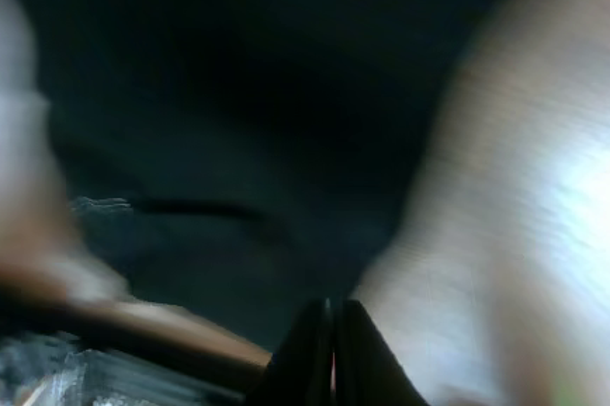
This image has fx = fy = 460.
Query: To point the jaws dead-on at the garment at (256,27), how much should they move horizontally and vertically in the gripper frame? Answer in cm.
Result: left 3.1 cm, up 4.2 cm
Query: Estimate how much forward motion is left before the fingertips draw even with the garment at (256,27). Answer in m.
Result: 0.117 m
